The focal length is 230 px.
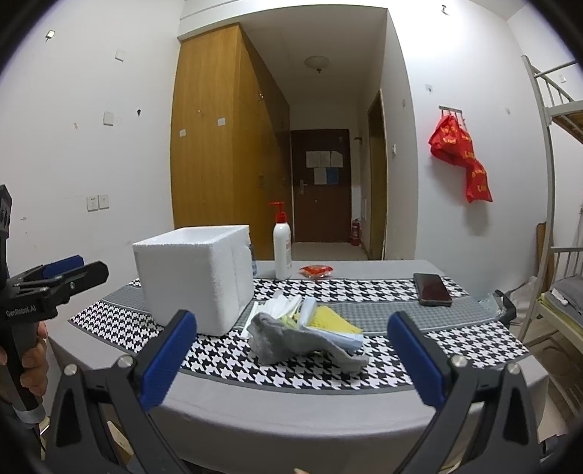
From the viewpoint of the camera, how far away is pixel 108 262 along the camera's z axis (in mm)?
1061

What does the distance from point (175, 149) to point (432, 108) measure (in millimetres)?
1975

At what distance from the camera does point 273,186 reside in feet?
9.15

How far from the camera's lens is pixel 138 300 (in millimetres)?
465

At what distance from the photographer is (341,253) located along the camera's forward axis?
11.279 feet

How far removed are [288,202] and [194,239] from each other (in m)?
3.39

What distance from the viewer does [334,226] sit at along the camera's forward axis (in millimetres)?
4093

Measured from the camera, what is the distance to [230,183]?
1617 millimetres

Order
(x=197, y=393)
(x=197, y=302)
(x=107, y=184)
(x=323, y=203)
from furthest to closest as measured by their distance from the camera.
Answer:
(x=323, y=203) > (x=107, y=184) > (x=197, y=302) > (x=197, y=393)

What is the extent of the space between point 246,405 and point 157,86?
6.710 feet

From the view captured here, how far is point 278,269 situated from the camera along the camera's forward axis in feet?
1.93

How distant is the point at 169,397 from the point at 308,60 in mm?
3032

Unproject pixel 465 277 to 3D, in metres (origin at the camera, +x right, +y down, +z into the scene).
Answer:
(1.308, 0.293, 1.345)

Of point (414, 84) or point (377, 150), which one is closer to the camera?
point (414, 84)

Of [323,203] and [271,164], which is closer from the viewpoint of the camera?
[271,164]

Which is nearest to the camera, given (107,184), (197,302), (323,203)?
(197,302)

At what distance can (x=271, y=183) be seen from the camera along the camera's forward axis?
2.70 meters

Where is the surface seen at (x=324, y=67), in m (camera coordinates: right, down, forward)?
(0.418, -2.178, 2.344)

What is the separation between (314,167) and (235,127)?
2.55 metres

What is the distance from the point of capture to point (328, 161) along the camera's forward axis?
3.88m

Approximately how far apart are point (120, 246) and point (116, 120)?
0.83 meters

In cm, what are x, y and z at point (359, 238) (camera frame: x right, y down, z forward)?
(118.2, 2.1, 385.7)

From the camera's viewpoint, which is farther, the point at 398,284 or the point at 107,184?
the point at 107,184
